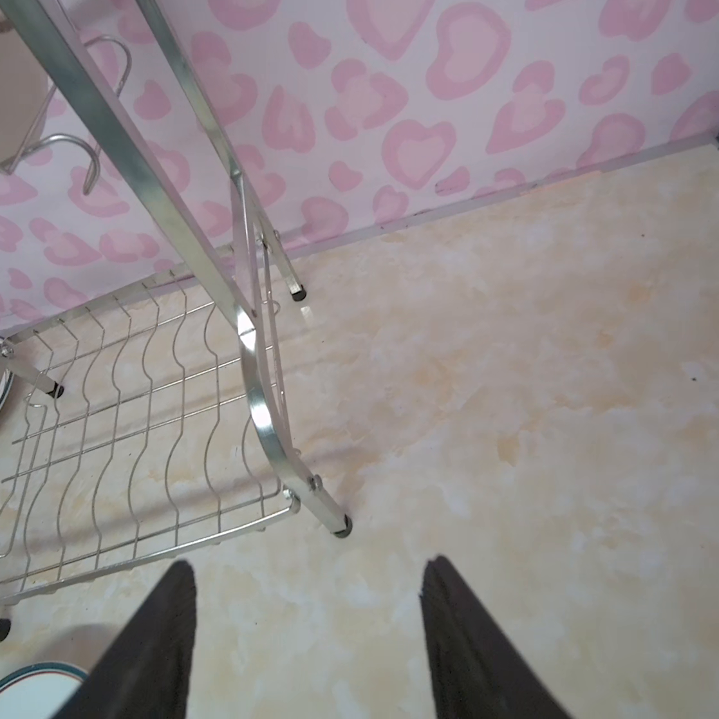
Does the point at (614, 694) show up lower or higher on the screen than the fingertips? lower
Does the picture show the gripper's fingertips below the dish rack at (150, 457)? yes
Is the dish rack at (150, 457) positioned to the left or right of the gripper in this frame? left
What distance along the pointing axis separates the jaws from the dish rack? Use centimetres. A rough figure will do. approx. 26 centimetres
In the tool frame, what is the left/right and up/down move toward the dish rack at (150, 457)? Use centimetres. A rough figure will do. 14 centimetres to the left, then 20 centimetres down
